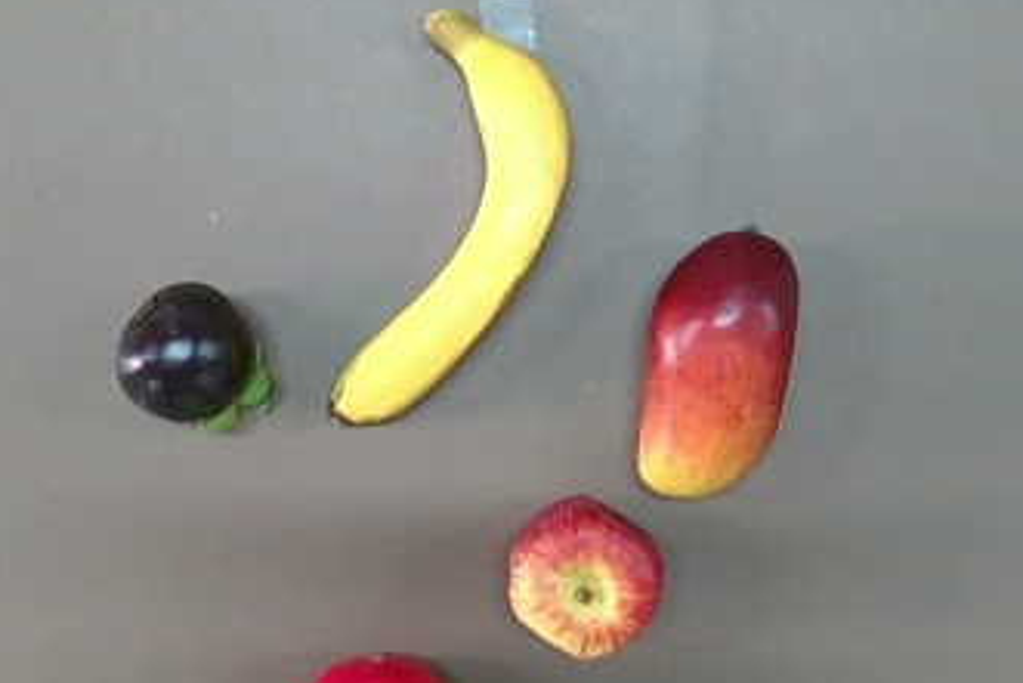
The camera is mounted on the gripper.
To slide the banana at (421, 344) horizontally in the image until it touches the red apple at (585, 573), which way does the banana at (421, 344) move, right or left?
right
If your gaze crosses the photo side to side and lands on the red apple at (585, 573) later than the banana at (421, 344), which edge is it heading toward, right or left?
right
